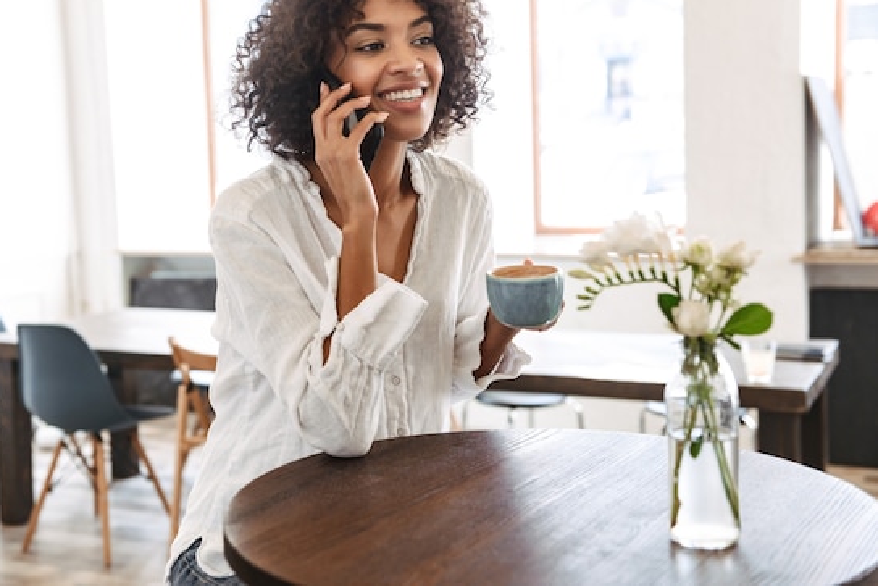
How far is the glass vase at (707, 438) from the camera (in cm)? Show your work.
Edge pixels: (717, 350), (725, 550)
True size: about 21.2 cm
Apparent size = sqrt((725 - 717)^2 + (550 - 350)^2) = 200 px
Focal length: about 1170 px
Depth = focal length * true size / apparent size = 1170 * 21.2 / 200 = 124.0 cm
